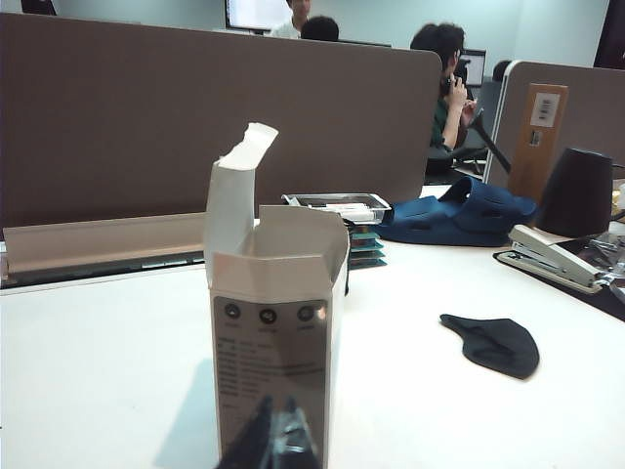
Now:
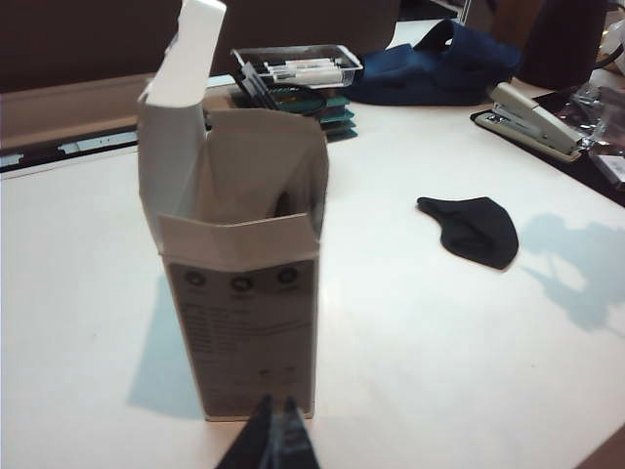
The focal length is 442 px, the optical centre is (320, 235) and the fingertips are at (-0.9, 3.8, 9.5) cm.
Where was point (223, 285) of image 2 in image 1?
[253, 317]
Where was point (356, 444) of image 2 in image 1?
out of view
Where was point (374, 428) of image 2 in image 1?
out of view
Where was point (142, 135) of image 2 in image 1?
[212, 189]
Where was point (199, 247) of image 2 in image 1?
[239, 279]
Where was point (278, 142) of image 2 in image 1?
[310, 233]
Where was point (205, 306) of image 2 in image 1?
[237, 340]
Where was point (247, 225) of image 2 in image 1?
[276, 259]
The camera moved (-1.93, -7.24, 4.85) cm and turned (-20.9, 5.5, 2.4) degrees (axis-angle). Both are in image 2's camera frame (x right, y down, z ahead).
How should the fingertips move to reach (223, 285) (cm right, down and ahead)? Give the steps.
Same point in image 1: (253, 317)
Lens distortion: small
With the camera's turn undone = (253, 317) rotated by (20.9, -5.5, -2.4) degrees = (209, 158)
Parallax in y = 158 − 285 = -127 px
Pixels from centre = 158 − 235 = -77 px
Depth = (focal length × move down − pixels from centre × move ahead) ÷ parallax = (442 × (-7.24) − (-77) × 4.85) ÷ (-127) = (-3200.08 − (-373.45)) ÷ (-127) = -2826.63 ÷ (-127) = 22.3 cm
Right of the camera = (x − centre x) × depth ÷ focal length = (223 − 320) × 22.3 ÷ 442 = -4.9 cm
Down from the camera = (y − centre y) × depth ÷ focal length = (285 − 235) × 22.3 ÷ 442 = 2.5 cm
From the fingertips = (right, down, depth) − fingertips = (-4.9, 2.5, 22.3) − (-0.9, 3.8, 9.5) = (-4.0, -1.3, 12.8) cm
Between the fingers? no
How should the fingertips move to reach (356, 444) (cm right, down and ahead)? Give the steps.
Same point in image 1: out of view, so can't triangulate
Depth by eye ≈ 31.7 cm
Right of the camera ≈ 2.6 cm
Down from the camera ≈ 14.8 cm
From the fingertips = (right, down, depth) − fingertips = (2.6, 14.8, 31.7) − (-0.9, 3.8, 9.5) = (3.5, 11.0, 22.2) cm
Between the fingers? no
